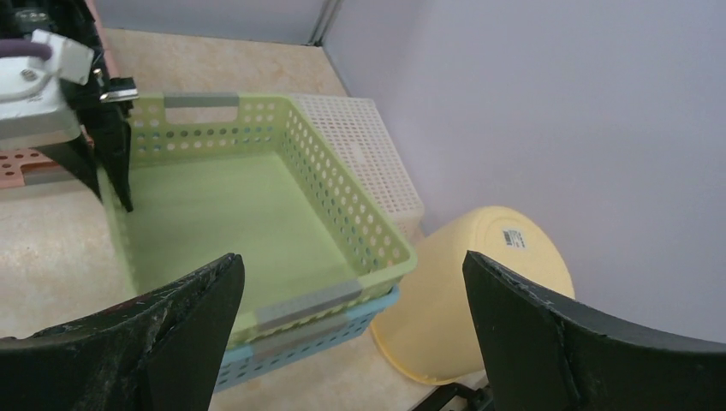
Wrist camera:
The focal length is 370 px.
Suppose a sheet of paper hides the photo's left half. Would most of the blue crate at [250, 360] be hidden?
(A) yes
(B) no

(A) yes

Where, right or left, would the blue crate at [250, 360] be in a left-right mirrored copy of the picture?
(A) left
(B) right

(B) right

